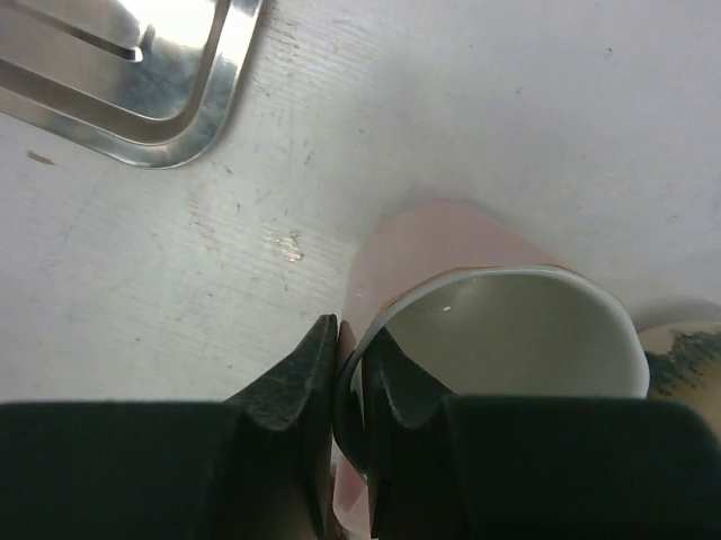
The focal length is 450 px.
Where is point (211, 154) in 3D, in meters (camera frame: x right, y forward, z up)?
(-0.069, 0.202, 0.053)

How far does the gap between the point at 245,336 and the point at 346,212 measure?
88 mm

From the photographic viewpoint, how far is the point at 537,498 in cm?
2.9

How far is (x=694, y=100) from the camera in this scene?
0.192m

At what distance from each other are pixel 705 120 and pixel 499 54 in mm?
98

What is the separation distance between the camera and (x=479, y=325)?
19.5 centimetres

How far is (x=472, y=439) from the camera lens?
31 mm

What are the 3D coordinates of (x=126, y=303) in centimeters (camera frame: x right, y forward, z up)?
(-12.4, 23.1, -1.8)

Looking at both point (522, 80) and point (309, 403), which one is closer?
point (309, 403)

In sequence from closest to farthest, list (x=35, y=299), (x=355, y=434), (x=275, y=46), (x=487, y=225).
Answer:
(x=355, y=434)
(x=275, y=46)
(x=487, y=225)
(x=35, y=299)

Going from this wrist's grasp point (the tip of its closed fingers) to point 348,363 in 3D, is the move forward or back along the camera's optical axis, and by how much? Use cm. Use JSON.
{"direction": "back", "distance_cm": 3.8}

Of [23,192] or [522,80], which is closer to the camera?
[522,80]

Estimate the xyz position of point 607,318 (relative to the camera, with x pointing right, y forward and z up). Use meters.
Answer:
(0.078, 0.140, -0.016)

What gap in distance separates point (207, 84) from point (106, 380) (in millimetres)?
174

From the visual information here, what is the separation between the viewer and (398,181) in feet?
0.677

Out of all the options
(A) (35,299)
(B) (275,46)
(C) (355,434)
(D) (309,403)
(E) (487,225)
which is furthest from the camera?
(A) (35,299)

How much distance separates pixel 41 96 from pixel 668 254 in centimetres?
30.1

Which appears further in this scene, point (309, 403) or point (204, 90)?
point (204, 90)

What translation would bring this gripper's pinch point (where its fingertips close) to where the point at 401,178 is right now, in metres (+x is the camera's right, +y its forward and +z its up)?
(0.021, 0.057, 0.061)

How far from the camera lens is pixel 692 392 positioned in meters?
0.173

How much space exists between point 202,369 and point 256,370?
1.20 inches

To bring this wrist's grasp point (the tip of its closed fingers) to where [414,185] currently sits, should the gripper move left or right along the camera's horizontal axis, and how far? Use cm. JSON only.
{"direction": "right", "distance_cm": 2.7}

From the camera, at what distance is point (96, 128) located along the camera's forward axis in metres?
0.195

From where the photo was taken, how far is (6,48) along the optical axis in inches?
7.28

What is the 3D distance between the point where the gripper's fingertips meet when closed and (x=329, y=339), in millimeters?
34

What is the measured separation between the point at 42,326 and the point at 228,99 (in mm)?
163

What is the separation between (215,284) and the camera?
0.226 meters
